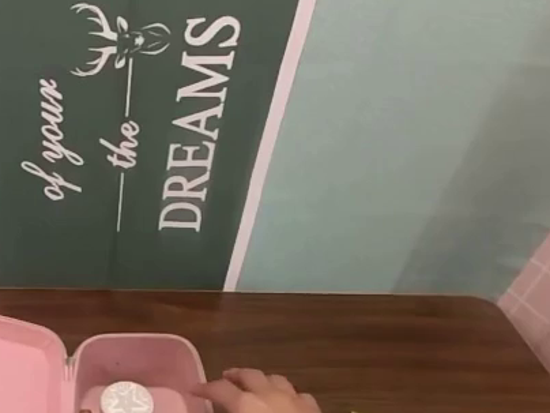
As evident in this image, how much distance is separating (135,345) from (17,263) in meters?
0.213

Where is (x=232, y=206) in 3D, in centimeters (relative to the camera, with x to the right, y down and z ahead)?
(-4.8, 0.0, 74.0)

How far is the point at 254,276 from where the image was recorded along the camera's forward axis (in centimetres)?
83.3

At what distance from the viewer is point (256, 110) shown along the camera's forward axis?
0.654m

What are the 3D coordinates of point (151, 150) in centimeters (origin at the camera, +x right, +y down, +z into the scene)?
(-12.4, -6.5, 65.7)

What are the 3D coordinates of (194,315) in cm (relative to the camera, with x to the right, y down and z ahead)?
(-9.5, 14.8, 78.2)

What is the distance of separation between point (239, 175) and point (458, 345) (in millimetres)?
358

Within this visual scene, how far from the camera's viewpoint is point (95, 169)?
654 mm

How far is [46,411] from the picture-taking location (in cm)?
55.4

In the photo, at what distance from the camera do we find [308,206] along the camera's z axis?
0.768 meters

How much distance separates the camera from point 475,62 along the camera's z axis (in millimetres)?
681

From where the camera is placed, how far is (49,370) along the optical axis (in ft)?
1.878

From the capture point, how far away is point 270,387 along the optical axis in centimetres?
51.8

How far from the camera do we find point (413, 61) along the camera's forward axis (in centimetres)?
66.1
